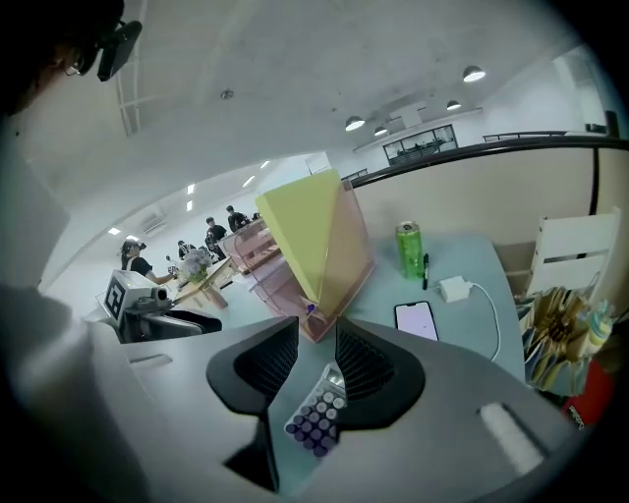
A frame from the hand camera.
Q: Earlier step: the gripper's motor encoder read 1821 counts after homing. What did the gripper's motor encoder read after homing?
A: 1821 counts
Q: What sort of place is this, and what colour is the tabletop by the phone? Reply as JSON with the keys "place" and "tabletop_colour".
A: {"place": "large indoor workspace", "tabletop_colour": "light blue-green"}
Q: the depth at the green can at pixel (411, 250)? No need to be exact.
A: 1 foot
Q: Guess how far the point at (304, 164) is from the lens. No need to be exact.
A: 17 feet
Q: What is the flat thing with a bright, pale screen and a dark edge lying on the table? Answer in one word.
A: Phone
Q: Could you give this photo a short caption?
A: Robot gripper over a cluttered worktable
